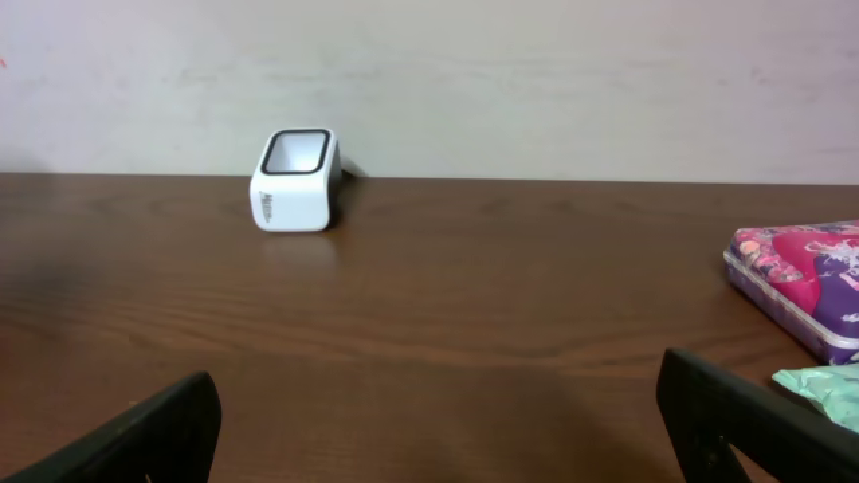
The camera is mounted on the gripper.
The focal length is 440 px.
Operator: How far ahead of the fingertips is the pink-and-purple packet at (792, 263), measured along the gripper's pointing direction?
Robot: Approx. 0.224 meters.
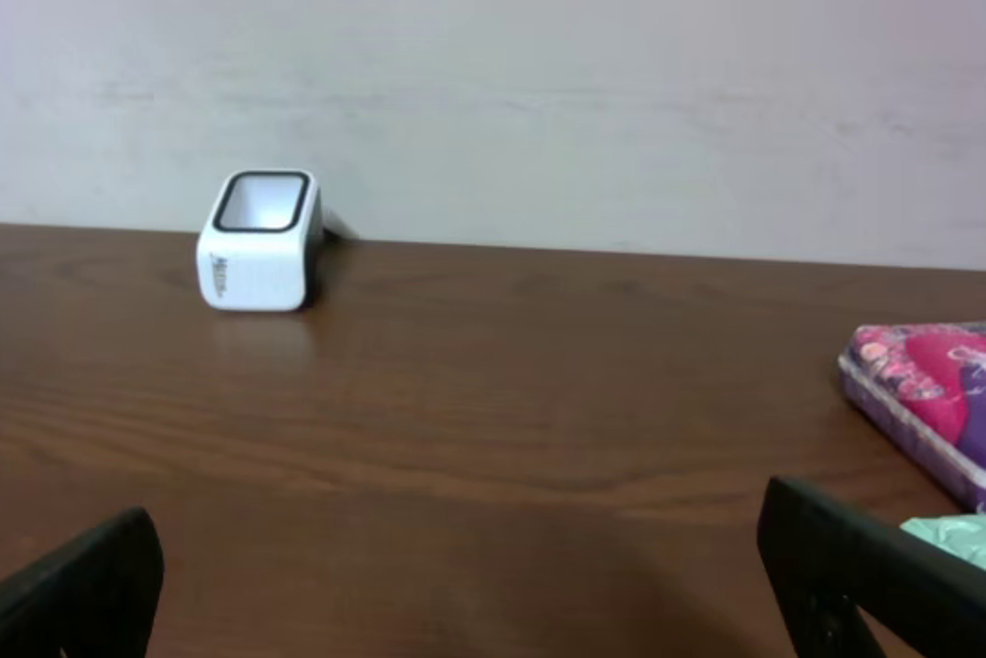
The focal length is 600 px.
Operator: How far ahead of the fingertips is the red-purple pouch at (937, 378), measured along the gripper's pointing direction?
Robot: Approx. 0.219 meters.
